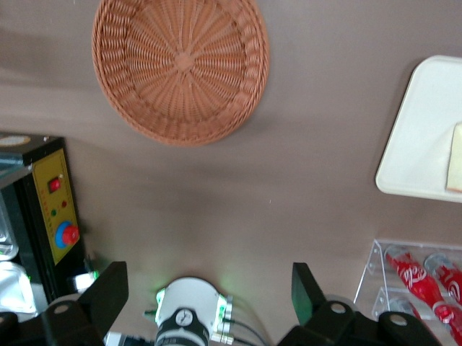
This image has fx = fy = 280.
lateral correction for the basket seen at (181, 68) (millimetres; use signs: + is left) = +79
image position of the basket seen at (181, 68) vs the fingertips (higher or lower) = higher
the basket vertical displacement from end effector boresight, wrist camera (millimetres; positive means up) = +189
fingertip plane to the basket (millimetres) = 382
